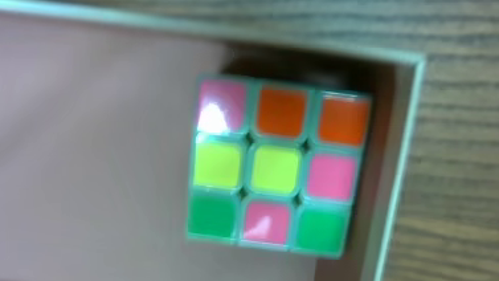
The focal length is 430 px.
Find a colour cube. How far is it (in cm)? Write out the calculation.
Location: (279, 141)
Endpoints: (264, 247), (287, 84)
Span in pixels = sqrt((287 - 264)^2 + (247 - 84)^2) = 165 px
Actual span: about 5.4 cm
Depth = focal length * actual span / span in pixels = 430 * 5.4 / 165 = 14.1 cm
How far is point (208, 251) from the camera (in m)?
0.21
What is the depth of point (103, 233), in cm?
21.0
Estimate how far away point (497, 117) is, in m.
0.19
